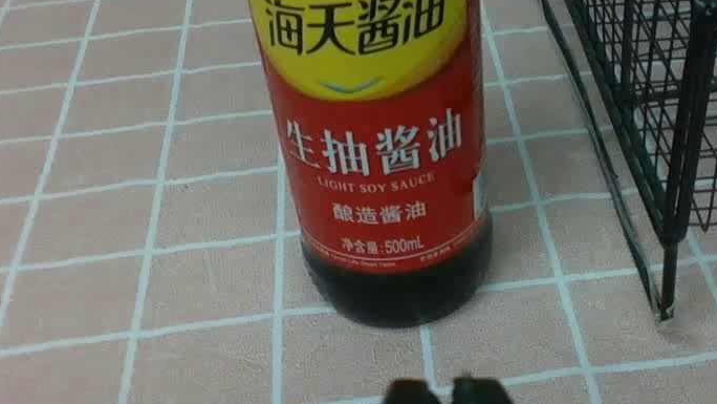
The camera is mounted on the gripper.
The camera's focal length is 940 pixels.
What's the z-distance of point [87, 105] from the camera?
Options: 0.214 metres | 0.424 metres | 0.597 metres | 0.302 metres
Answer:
0.424 metres
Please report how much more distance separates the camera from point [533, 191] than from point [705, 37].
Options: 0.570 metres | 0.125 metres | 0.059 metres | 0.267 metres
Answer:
0.125 metres
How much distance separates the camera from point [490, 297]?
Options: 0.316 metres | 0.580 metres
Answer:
0.316 metres
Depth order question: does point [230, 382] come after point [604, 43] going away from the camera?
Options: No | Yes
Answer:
No
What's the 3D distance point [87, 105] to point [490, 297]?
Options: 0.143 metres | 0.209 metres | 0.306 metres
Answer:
0.209 metres
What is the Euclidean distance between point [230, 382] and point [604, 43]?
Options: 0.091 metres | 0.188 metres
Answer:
0.188 metres
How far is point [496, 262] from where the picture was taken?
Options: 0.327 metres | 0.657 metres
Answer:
0.327 metres
